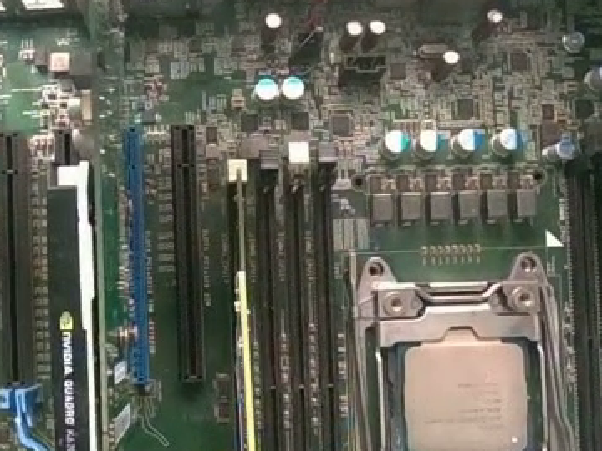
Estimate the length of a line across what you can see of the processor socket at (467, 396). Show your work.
Actual size ~ 7.6 cm
Opposite edges: (353, 401), (563, 392)
Size in pixels = sqrt((563 - 353)**2 + (401 - 392)**2) = 210 px
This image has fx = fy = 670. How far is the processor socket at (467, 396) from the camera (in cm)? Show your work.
Depth = focal length * actual size / size in pixels = 670 * 7.6 / 210 = 24.2 cm
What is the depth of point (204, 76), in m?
0.242
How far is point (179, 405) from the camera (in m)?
0.240
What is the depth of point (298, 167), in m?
0.226
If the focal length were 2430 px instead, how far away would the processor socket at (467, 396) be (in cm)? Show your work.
Depth = focal length * actual size / size in pixels = 2430 * 7.6 / 210 = 87.9 cm
